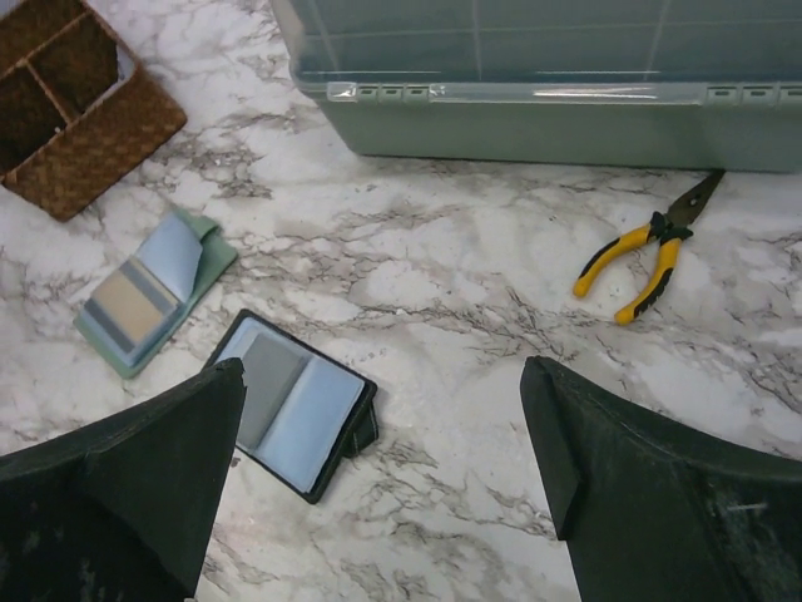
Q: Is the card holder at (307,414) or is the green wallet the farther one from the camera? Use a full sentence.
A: Of the two, the card holder at (307,414) and the green wallet, the farther is the green wallet.
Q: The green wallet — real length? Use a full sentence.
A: Taking its longest dimension, the green wallet measures about 0.167 metres.
